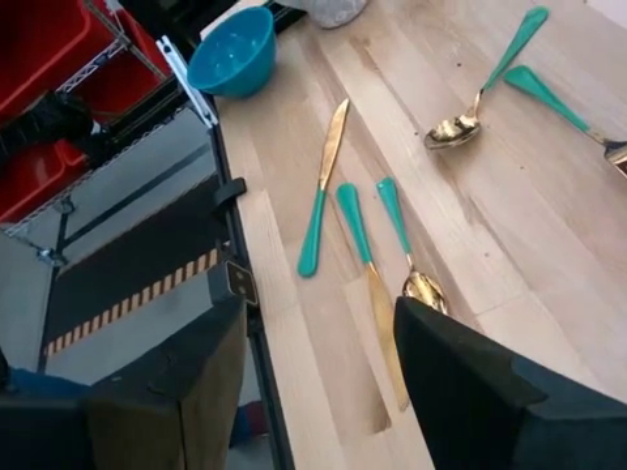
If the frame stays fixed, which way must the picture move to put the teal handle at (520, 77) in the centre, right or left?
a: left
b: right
a
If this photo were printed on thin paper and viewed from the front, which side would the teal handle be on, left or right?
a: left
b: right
b
